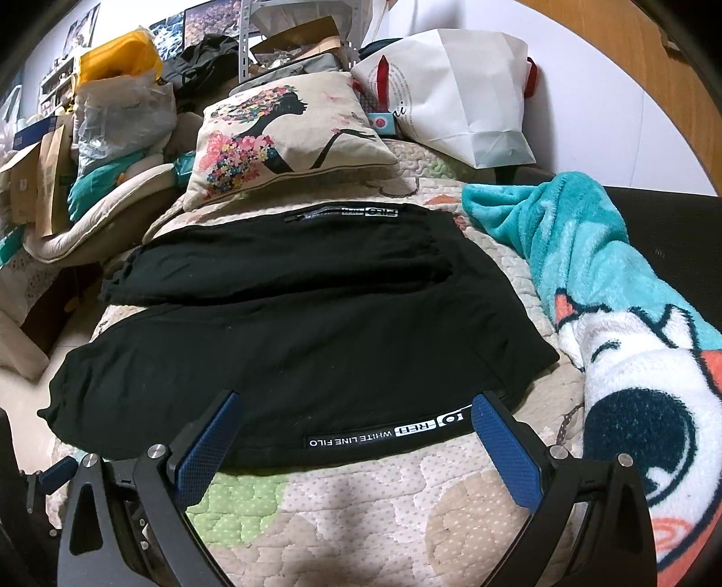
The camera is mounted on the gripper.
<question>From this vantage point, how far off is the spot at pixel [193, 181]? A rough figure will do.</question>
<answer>around 39 cm</answer>
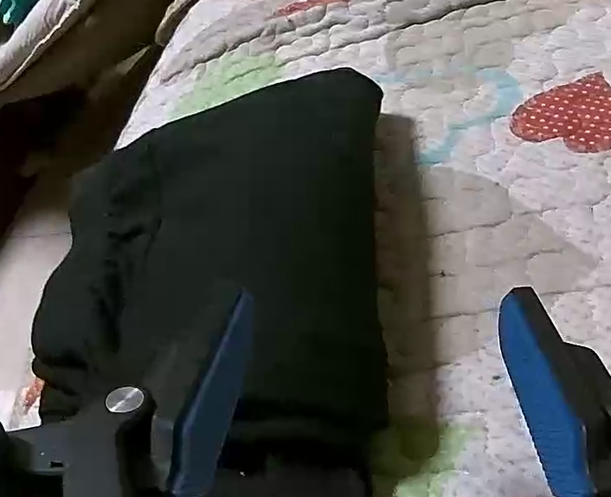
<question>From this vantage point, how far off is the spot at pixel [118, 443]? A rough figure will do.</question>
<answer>around 7 cm</answer>
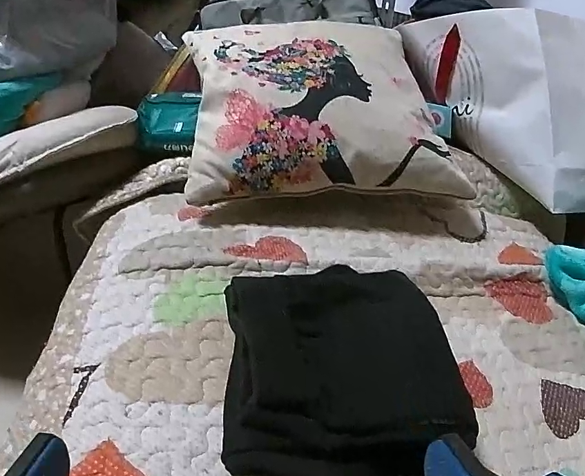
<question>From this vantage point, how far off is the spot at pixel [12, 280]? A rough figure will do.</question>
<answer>around 89 cm</answer>
